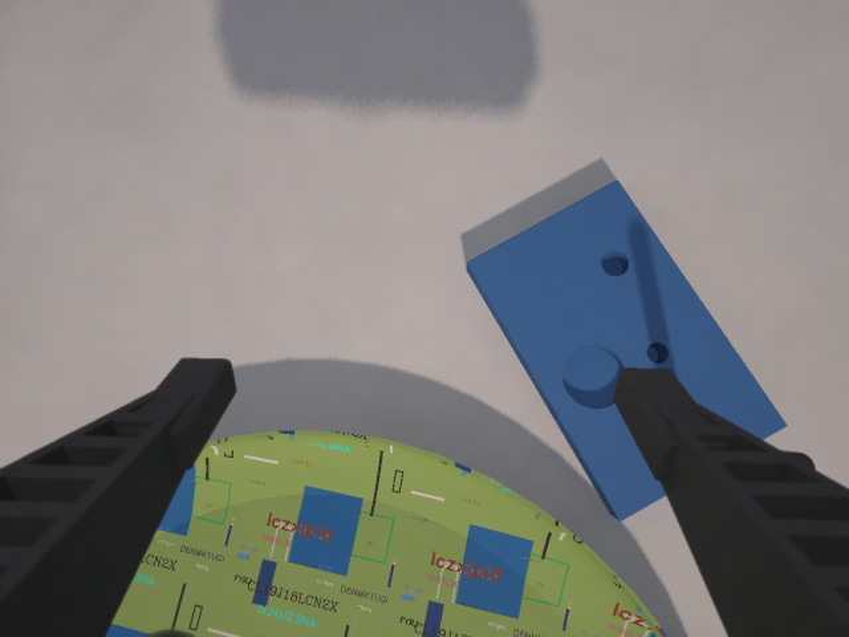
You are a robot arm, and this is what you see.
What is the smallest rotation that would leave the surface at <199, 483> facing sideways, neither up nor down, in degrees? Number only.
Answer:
65
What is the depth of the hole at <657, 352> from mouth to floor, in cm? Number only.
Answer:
1
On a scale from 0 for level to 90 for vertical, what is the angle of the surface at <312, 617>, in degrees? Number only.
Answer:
0
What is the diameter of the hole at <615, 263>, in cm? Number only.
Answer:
1
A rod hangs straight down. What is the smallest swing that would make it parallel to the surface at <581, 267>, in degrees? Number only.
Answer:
90
